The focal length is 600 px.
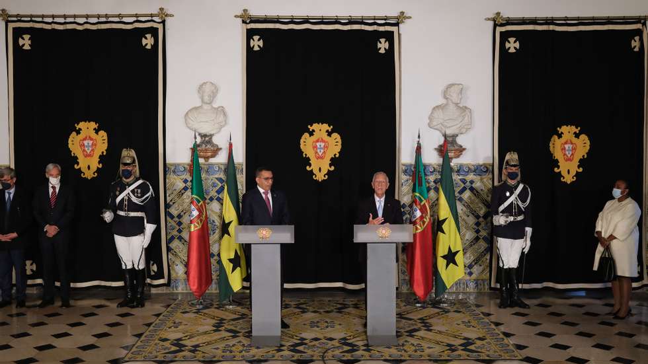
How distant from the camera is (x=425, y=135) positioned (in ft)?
25.6

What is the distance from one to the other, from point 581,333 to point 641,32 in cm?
404

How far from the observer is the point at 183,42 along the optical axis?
7.75 metres

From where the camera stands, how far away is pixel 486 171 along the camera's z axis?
25.6 feet

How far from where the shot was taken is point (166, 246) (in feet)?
25.4

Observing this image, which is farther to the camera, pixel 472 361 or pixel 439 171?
pixel 439 171

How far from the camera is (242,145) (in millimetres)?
7707

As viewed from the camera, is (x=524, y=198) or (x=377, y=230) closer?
(x=377, y=230)

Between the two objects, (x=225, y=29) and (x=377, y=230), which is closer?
(x=377, y=230)

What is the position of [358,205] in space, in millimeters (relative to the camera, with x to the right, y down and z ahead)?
(391, 273, 6887)

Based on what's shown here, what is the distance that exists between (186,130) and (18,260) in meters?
2.57

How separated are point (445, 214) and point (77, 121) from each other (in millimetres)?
4814

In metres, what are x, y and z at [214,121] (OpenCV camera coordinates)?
(-1.41, -0.79, 7.75)

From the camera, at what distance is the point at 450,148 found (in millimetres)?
7781

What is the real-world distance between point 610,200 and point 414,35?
316cm

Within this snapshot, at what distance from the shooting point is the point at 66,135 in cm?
768

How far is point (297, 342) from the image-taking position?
19.3 feet

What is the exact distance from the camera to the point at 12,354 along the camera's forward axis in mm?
5551

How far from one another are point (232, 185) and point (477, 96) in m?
3.36

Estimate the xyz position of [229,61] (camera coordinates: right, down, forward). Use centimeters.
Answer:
(-123, -156, 775)

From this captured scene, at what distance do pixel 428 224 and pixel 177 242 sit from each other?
324 cm
